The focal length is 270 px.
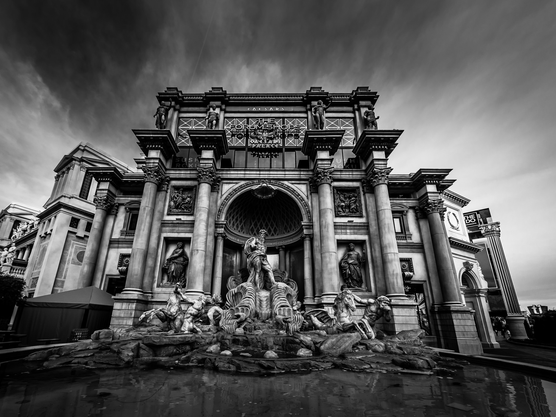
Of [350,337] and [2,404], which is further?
[350,337]

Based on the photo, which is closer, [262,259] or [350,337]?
[350,337]

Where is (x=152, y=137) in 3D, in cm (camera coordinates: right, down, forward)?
(-870, -489, 1827)

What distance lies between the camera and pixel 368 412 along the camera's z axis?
15.0 ft

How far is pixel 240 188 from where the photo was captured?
19.3 metres

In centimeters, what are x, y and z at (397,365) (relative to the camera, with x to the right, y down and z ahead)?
(363, 478, 846)

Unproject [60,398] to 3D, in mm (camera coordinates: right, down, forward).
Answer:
(-3988, 3479, 4795)

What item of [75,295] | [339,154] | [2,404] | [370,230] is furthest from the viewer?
[339,154]

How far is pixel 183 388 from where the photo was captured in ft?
18.6

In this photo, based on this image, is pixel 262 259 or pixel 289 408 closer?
pixel 289 408

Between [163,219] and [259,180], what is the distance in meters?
7.20

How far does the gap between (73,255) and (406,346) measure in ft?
91.4

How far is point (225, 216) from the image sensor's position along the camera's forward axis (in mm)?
18888

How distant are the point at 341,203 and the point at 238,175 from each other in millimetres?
7551

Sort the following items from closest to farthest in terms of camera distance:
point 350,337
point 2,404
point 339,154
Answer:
point 2,404 → point 350,337 → point 339,154

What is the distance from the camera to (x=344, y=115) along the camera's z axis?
920 inches

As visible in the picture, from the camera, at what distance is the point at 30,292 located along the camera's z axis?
22871 mm

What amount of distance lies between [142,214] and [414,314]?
17.1 metres

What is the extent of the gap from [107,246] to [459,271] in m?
28.9

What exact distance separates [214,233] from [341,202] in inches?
355

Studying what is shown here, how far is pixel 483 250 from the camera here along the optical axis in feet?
153

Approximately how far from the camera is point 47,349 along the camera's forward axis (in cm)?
948

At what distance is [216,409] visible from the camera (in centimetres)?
449
